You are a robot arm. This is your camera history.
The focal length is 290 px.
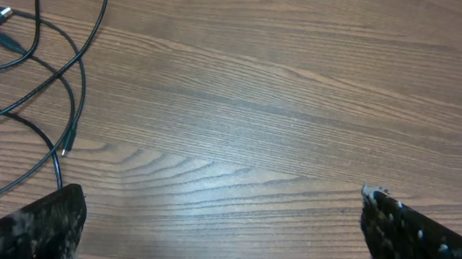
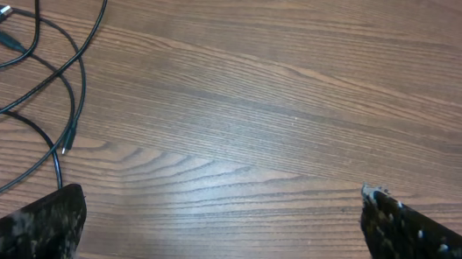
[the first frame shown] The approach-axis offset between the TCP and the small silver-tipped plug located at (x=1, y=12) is 306 millimetres.
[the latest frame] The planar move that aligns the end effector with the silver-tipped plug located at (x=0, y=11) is 291 millimetres to the left and 17 millimetres up.
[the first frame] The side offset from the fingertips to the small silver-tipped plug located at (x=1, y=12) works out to 291 millimetres to the left.
